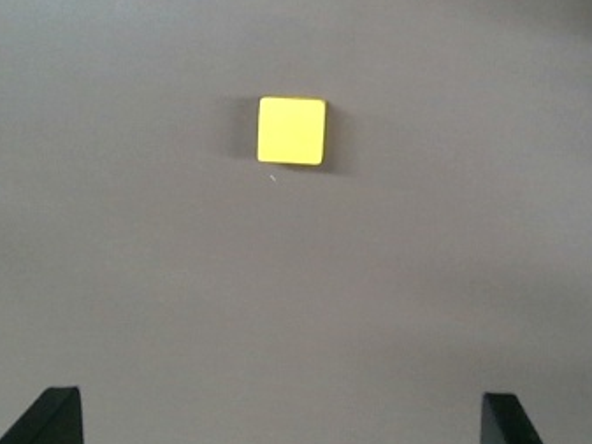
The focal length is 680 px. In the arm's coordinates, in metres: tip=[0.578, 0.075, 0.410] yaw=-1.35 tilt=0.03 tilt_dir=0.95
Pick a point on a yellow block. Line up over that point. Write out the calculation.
Yellow block: pixel (290, 123)
Spot straight below the gripper: (327, 189)
Offset right in the picture: about -0.025 m
Offset up in the picture: about 0.058 m
Picture right, in the arm's axes = (cos(yaw), sin(yaw)) = (cos(-1.35), sin(-1.35)) = (0.219, -0.976)
Picture up, in the arm's axes = (-sin(yaw), cos(yaw)) = (0.976, 0.219)
Move = offset right * picture right + offset up * picture up = -0.025 * (0.219, -0.976) + 0.058 * (0.976, 0.219) = (0.051, 0.037) m
Goal = tip + move = (0.578, 0.075) + (0.051, 0.037) = (0.629, 0.112) m
Distance to move = sqrt(0.051^2 + 0.037^2) = 0.063 m
Lined up before the move (within 0.02 m)? 0.063 >= 0.02, so no
